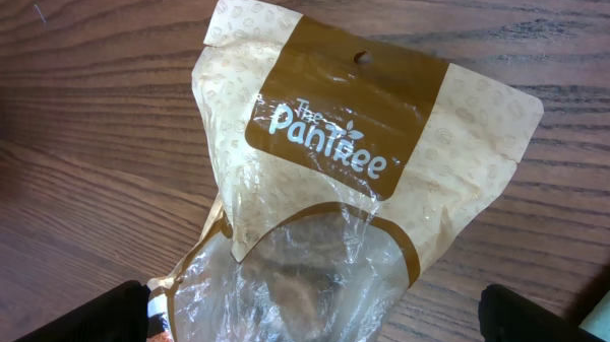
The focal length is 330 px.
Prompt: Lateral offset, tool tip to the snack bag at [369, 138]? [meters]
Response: Right 0.019 meters

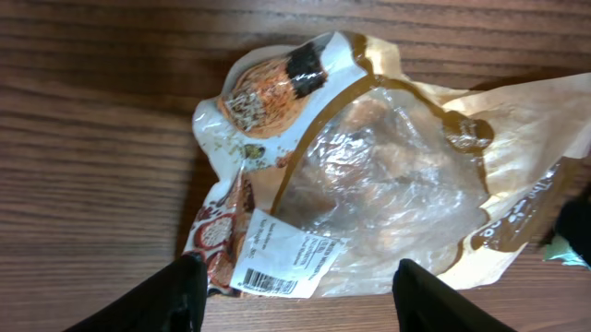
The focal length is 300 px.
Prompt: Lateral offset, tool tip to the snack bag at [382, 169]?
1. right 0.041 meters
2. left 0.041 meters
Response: 1

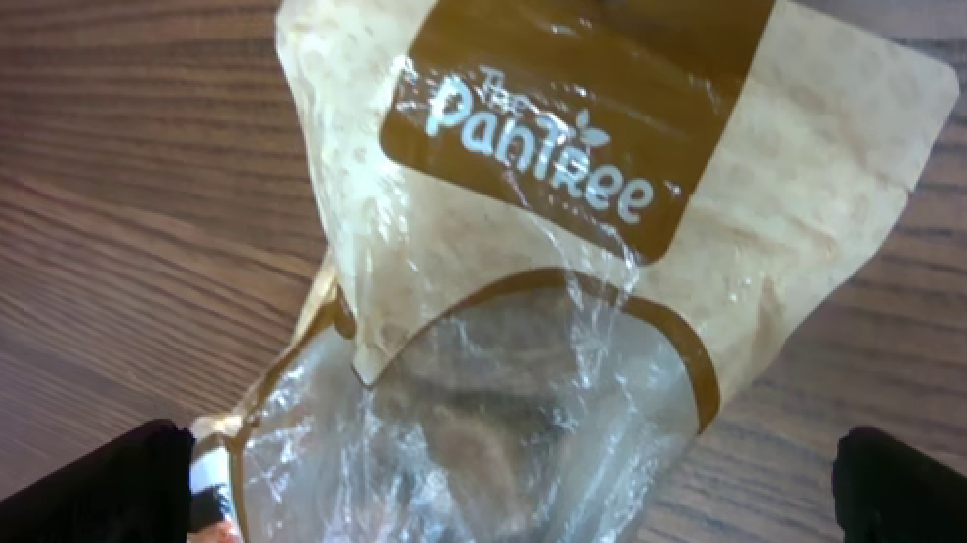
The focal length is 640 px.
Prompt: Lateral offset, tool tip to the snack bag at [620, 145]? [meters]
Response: Right 0.019 meters

